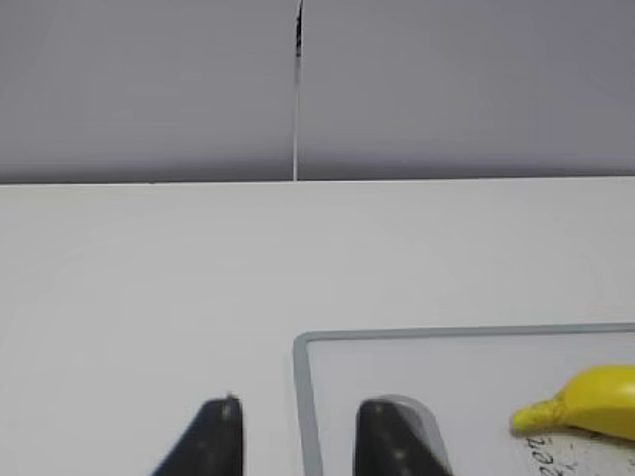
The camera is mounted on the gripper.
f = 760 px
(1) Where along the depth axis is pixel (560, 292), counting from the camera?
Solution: 485 millimetres
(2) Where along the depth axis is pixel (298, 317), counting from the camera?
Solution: 459 millimetres
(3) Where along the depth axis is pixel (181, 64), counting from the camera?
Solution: 596 millimetres
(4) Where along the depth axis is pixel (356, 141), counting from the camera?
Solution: 644 millimetres
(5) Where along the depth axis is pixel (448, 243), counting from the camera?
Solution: 540 millimetres
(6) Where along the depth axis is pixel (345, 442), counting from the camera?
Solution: 363 millimetres
